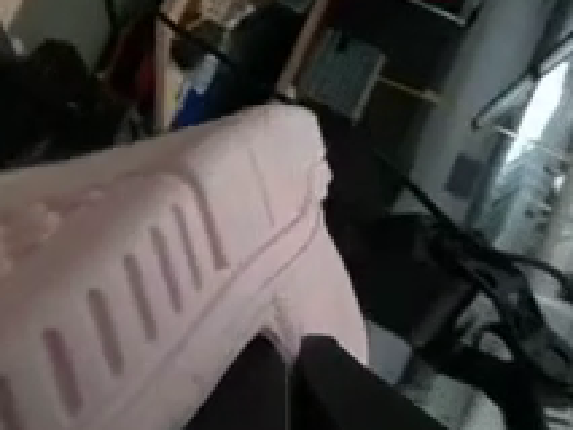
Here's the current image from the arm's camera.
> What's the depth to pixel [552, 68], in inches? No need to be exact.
196 inches
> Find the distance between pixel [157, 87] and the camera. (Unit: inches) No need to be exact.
92 inches
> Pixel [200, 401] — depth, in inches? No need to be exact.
4 inches
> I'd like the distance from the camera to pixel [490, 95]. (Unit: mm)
5112 millimetres
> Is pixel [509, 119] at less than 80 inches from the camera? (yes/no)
no
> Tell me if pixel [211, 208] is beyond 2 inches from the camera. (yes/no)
yes
